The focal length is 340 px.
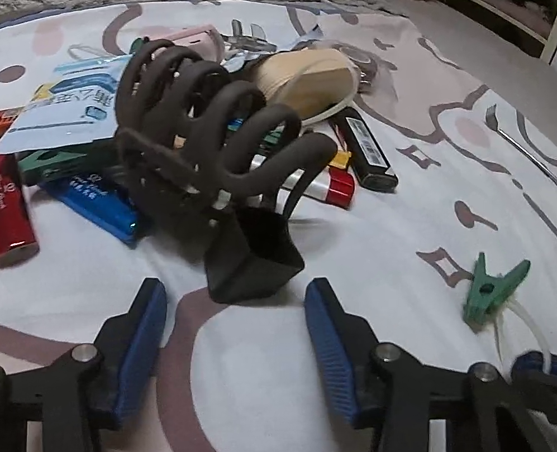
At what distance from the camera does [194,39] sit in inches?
7.35

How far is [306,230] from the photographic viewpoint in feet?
0.494

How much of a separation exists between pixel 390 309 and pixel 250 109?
3.67 inches

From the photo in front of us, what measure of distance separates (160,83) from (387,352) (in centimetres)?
11.3

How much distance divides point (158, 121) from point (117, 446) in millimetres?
107

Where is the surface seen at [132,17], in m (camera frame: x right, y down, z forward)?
(-0.119, -0.176, 0.231)

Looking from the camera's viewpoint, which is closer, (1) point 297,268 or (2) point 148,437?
(2) point 148,437

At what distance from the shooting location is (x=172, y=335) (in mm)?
107

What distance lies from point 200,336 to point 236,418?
30 mm

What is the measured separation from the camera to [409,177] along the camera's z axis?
202mm

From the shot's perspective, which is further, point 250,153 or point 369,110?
point 369,110

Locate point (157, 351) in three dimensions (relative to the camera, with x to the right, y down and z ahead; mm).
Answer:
(-37, 41, 100)

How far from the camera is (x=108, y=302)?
0.360 feet

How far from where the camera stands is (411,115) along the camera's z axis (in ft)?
0.876

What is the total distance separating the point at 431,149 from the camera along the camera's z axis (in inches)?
9.21

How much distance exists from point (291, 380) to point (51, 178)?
128 mm

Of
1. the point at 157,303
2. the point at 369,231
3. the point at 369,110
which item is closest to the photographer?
the point at 157,303

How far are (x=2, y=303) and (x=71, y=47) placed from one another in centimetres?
20.8

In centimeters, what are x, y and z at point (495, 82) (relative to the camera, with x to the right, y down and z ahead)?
(37.4, -22.7, 45.8)

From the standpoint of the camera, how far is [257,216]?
0.384 ft

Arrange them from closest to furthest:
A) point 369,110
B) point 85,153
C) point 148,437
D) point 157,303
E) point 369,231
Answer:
point 148,437
point 157,303
point 85,153
point 369,231
point 369,110

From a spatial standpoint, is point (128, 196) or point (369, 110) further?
point (369, 110)

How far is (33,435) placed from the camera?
0.232 ft
